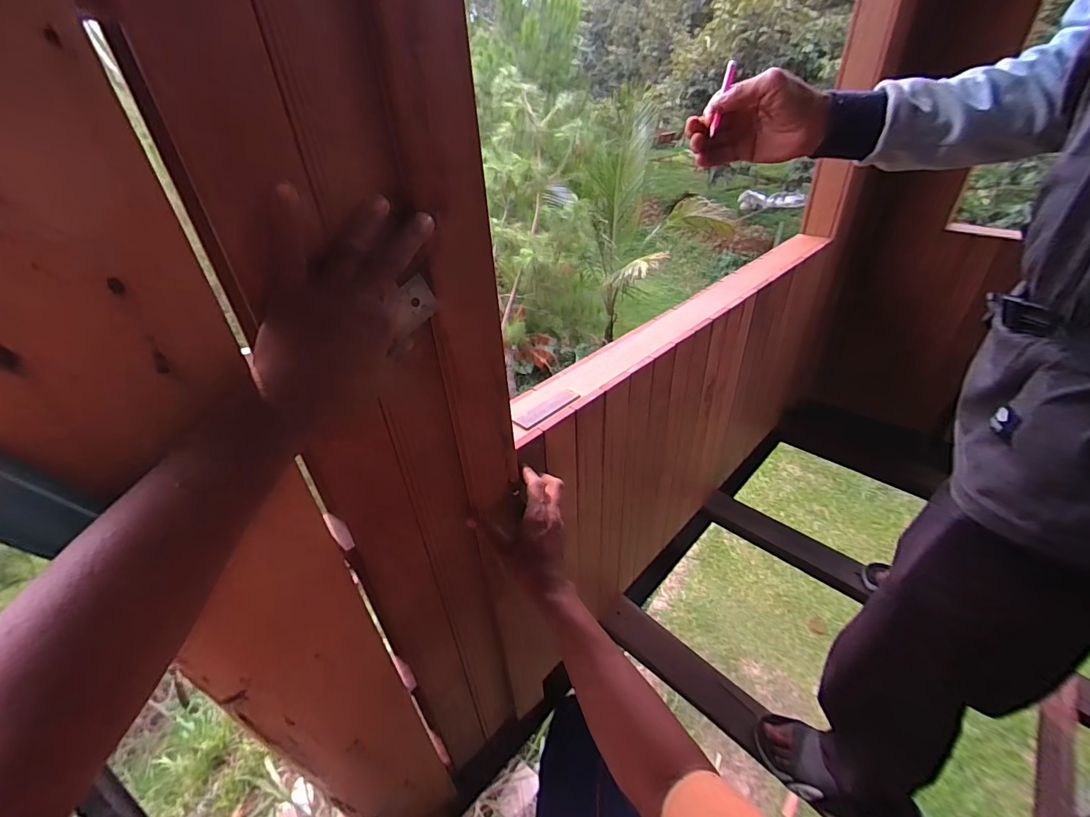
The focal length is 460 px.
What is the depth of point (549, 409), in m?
0.66
